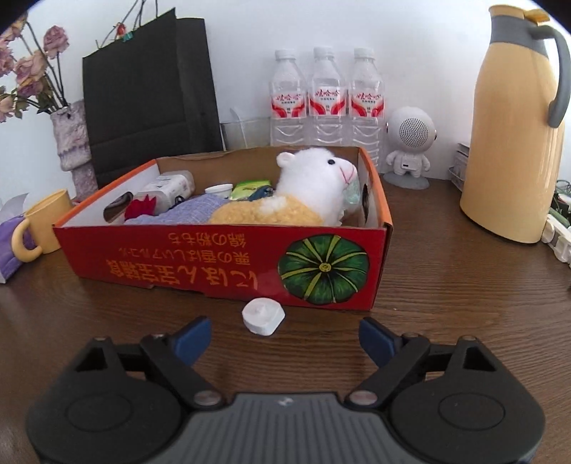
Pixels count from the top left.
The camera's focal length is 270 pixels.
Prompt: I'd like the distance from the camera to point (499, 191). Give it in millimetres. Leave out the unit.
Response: 238

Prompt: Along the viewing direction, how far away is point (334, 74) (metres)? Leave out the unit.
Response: 0.340

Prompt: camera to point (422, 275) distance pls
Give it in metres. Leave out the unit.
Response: 0.217

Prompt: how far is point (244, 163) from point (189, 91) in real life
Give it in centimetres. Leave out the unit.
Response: 15.6

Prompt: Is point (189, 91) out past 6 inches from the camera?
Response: yes

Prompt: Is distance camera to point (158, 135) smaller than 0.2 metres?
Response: no

